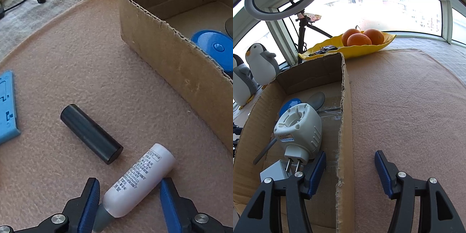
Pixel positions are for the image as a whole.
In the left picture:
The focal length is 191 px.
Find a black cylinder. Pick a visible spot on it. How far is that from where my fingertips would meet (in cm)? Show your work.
Where the fingertips would meet: at (129, 183), depth ≈ 13.1 cm
Black cylinder: at (91, 134), depth ≈ 12.9 cm
Forward = object depth - fingertip depth = 12.9 - 13.1 = -0.2 cm
Right of the fingertips ≈ -2.6 cm
Down from the fingertips ≈ -3.5 cm
Straight-line distance = sqrt(forward^2 + right^2 + down^2) = sqrt((-0.2)^2 + (-2.6)^2 + (-3.5)^2) = 4.4 cm
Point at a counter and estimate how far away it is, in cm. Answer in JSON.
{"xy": [72, 58], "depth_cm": 16.7}
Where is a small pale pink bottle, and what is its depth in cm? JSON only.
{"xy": [138, 180], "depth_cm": 11.4}
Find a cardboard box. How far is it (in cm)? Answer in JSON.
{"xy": [195, 77], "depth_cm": 10.4}
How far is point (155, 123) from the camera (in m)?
0.144
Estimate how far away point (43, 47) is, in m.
0.175
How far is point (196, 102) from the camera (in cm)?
12.7
